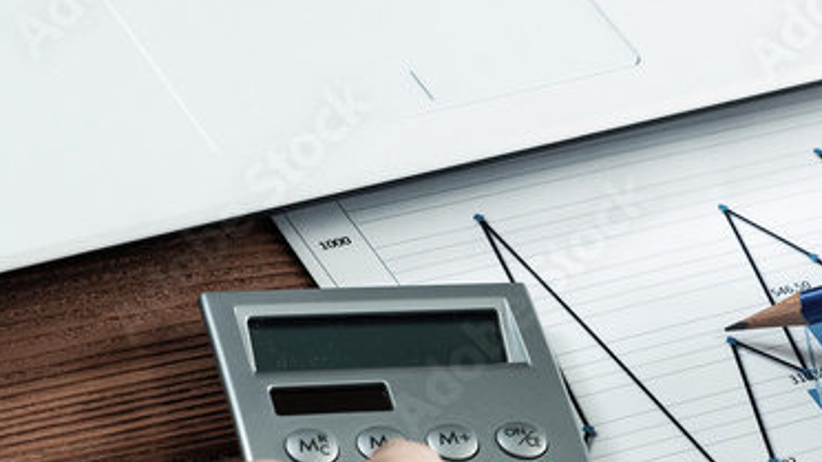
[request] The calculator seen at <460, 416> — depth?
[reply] 54.8cm
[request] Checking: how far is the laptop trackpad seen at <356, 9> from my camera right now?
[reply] 60.2cm
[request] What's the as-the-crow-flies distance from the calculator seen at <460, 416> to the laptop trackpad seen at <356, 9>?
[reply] 10.2cm
